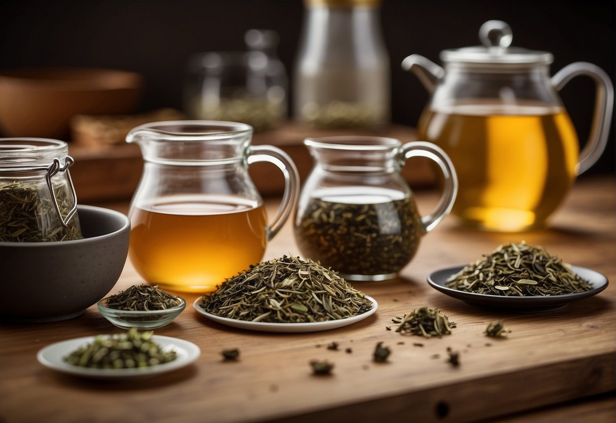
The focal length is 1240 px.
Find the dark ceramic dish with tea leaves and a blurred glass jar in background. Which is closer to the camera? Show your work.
Dark ceramic dish with tea leaves: at (518, 301), depth ~ 85.4 cm
Blurred glass jar in background: at (239, 84), depth ~ 141.3 cm
Comparison: 85.4 < 141.3
Closer: dark ceramic dish with tea leaves
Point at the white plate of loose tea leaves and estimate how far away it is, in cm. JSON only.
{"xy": [287, 327], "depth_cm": 81.3}
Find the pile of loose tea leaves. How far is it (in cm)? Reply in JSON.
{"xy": [286, 293], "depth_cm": 83.7}
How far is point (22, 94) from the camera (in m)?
1.27
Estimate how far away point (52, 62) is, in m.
1.44
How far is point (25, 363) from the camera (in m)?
0.77
